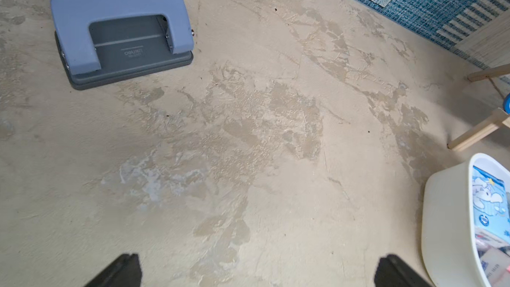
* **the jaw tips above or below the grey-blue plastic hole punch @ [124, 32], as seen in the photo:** below
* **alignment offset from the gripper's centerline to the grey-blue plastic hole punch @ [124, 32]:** left 4.7 inches, up 2.2 inches
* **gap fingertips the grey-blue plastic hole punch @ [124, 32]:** 8.4 inches
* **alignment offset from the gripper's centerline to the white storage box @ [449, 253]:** right 7.5 inches, down 5.2 inches
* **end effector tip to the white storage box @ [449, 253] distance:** 10.0 inches
